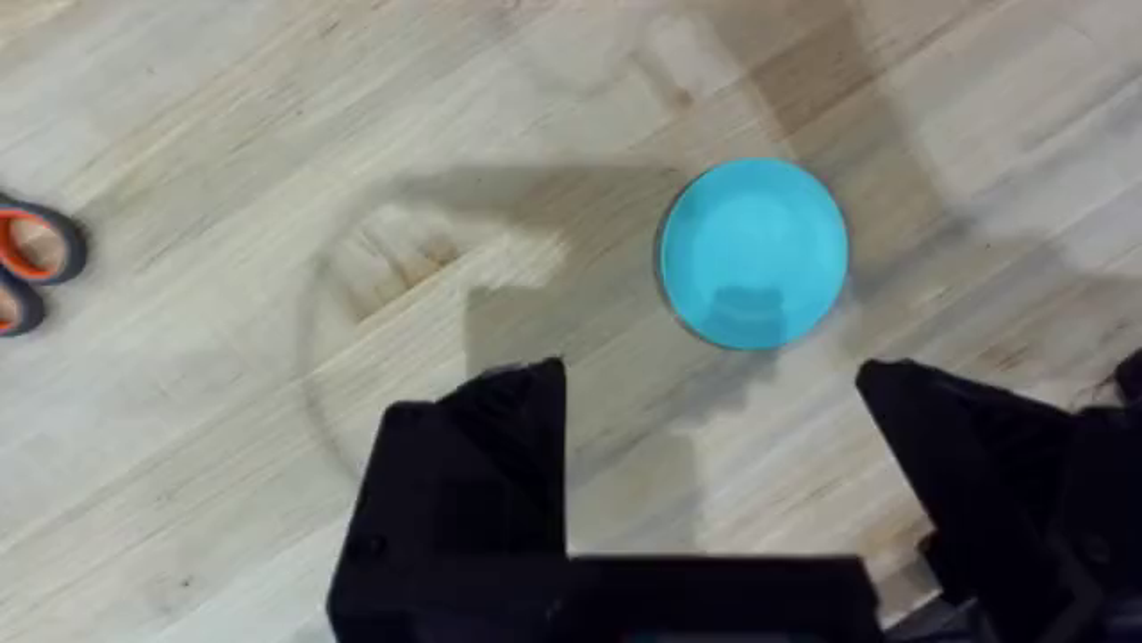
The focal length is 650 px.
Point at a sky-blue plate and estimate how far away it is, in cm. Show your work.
Pixel: (755, 240)
Edge pixels: (752, 159), (752, 349)
Apparent size = 349 - 159 = 190 px
Physical size ~ 11.4 cm
Distance = focal length * physical size / apparent size = 650 * 11.4 / 190 = 39.0 cm
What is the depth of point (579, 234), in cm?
39.1
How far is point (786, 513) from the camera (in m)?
0.421
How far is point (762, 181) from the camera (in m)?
0.390
